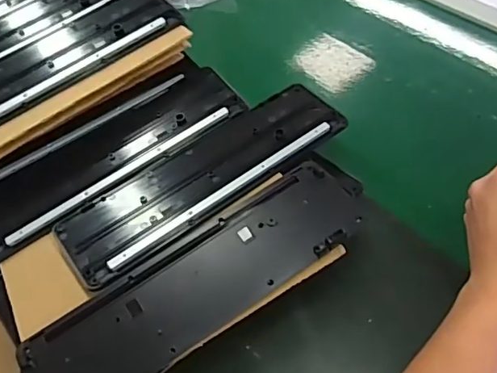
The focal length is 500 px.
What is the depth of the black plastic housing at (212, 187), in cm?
58.8
